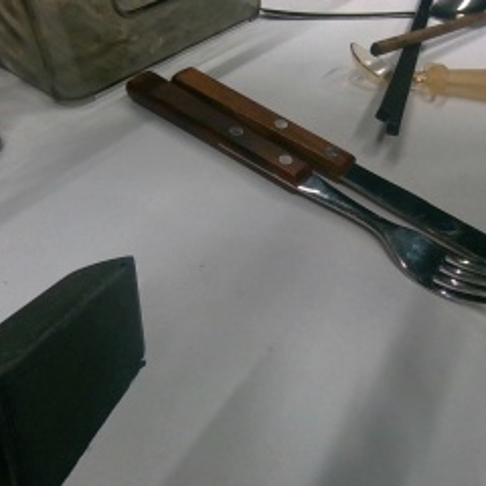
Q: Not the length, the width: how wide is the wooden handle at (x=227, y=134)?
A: 0.015 meters
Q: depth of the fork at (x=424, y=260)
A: 0.170 meters
